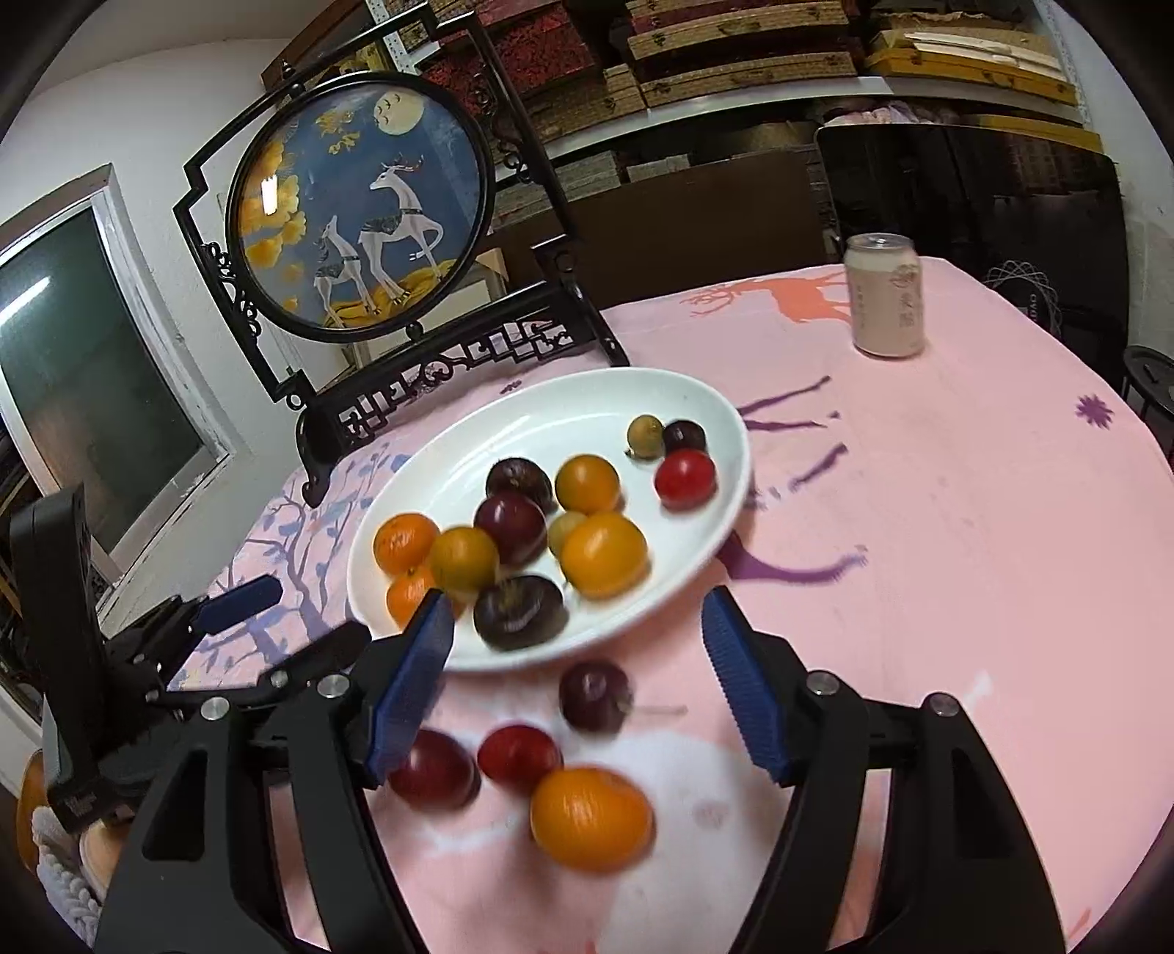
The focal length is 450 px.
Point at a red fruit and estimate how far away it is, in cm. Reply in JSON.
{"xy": [515, 756], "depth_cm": 14.1}
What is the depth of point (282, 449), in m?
1.186
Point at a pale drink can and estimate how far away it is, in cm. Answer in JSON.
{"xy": [882, 263], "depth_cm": 24.0}
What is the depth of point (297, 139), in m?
0.298
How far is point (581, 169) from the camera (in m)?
0.953
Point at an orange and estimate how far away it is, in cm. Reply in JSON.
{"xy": [593, 820], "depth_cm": 10.8}
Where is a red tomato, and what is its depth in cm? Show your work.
Position in the image: (687, 475)
Opposite edges: (657, 492), (714, 465)
Apparent size = sqrt((714 - 657)^2 + (492 - 465)^2) = 63 px
Real size ≈ 3.3 cm
Depth = focal length * real size / apparent size = 450 * 3.3 / 63 = 23.6 cm
